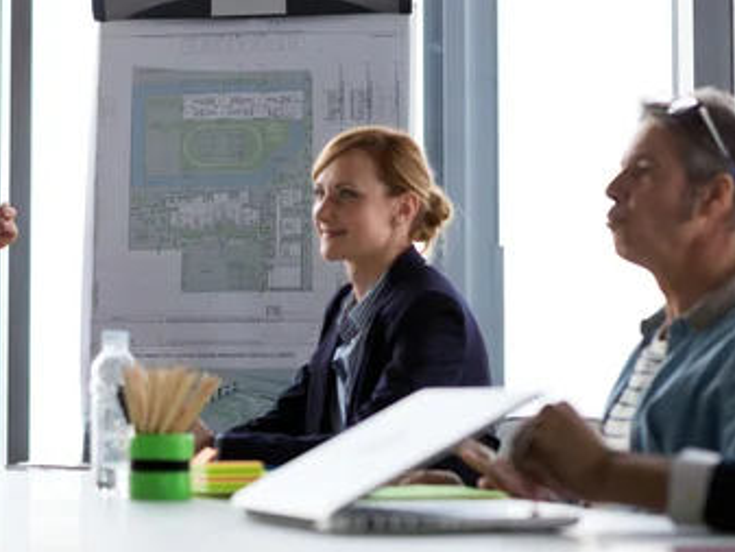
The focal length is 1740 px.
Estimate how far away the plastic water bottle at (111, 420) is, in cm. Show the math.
Endpoints: (113, 330), (106, 490)
Physical span: about 22.1 cm
Apparent span = sqrt((113 - 106)^2 + (490 - 330)^2) = 160 px
Depth = focal length * physical span / apparent span = 1740 * 22.1 / 160 = 240.3 cm
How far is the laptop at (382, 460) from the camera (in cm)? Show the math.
Endpoints: (267, 518), (569, 511)
Physical span: about 30.4 cm
Apparent span = sqrt((569 - 267)^2 + (518 - 511)^2) = 302 px
Depth = focal length * physical span / apparent span = 1740 * 30.4 / 302 = 175.2 cm
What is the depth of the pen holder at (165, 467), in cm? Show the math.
Endpoints: (160, 433), (160, 501)
Physical span: about 8.3 cm
Apparent span = 501 - 433 = 68 px
Depth = focal length * physical span / apparent span = 1740 * 8.3 / 68 = 212.4 cm
